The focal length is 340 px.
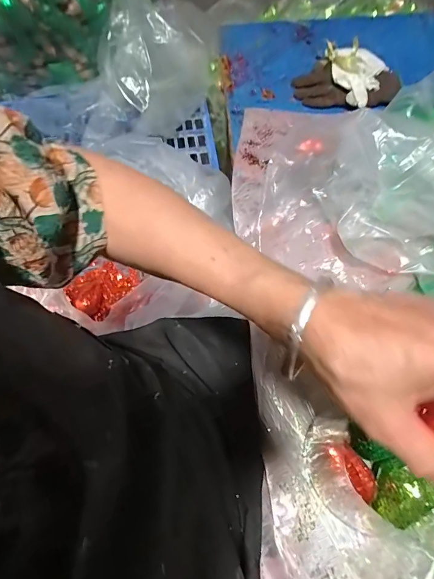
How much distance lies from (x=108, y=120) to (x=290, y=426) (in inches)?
33.93

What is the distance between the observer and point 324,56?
63.3 cm

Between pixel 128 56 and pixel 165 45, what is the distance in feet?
0.337

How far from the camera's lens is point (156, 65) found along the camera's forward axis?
2.937ft

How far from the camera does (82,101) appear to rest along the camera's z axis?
96.9 centimetres

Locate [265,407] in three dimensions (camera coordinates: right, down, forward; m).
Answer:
(0.055, 0.135, 0.394)

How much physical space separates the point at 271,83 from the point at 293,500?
66.0 cm

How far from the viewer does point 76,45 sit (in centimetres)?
90.0

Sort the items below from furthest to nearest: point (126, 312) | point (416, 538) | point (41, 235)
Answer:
point (126, 312) → point (416, 538) → point (41, 235)

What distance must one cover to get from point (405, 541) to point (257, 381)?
8.29 inches

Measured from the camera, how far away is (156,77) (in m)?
0.932

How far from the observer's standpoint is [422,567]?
1.084 feet

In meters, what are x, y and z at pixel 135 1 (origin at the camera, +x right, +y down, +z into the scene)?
(-0.189, -0.668, 0.802)

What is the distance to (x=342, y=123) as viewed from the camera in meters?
0.401

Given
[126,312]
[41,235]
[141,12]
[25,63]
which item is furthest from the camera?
[25,63]

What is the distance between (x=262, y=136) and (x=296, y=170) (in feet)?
0.523

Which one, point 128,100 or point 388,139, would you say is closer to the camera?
point 388,139

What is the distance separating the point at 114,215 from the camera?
0.230 m

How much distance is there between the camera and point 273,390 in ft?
1.321

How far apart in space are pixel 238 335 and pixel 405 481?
0.253 metres

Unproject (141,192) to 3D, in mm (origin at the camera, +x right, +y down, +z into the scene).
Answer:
(-50, -65, 231)

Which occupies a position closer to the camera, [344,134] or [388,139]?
[388,139]
